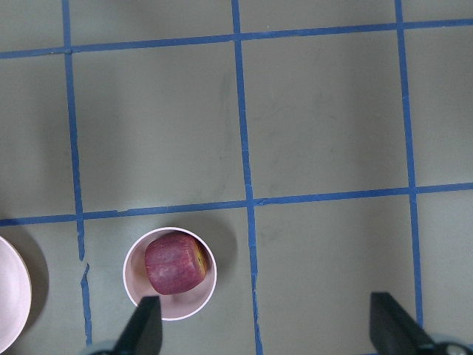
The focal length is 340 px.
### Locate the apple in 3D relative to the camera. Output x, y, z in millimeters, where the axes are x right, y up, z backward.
[-78, -99, -427]

